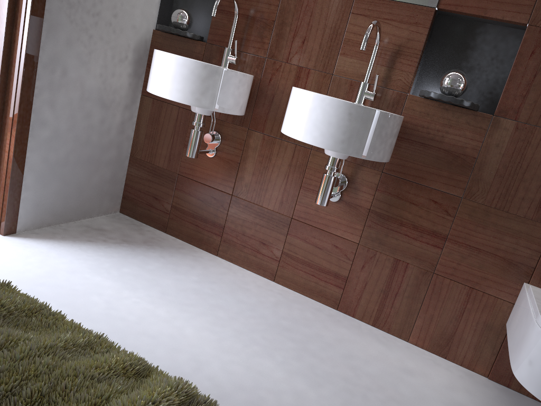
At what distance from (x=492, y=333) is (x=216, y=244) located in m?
1.24

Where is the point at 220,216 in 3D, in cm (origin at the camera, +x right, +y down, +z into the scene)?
(-24, 6, 224)

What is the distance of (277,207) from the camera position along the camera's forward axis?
6.91 feet

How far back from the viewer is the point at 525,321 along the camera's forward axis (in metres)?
1.46

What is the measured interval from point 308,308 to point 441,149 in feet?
2.76

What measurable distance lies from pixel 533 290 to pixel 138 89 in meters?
1.91

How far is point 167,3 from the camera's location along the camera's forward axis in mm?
2295

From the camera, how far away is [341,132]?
1527mm

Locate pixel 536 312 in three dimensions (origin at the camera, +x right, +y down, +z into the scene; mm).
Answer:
(786, 324, 1384)

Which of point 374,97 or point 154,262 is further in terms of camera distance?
point 154,262

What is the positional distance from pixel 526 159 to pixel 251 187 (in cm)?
111

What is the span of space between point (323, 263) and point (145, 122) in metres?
1.13

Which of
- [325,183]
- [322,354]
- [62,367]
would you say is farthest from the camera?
[325,183]

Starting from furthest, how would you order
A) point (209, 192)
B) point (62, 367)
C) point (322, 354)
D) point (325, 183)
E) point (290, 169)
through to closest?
1. point (209, 192)
2. point (290, 169)
3. point (325, 183)
4. point (322, 354)
5. point (62, 367)

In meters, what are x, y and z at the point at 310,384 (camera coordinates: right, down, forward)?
(0.13, 0.58, 1.48)

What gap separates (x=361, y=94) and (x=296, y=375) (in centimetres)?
106

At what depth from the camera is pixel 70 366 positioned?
20.7 inches

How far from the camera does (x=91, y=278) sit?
1.76m

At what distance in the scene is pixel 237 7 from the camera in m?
1.99

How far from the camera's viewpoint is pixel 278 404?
53.3 inches

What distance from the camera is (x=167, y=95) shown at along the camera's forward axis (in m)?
1.78

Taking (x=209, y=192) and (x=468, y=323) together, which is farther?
(x=209, y=192)

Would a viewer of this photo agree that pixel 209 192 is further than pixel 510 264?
Yes
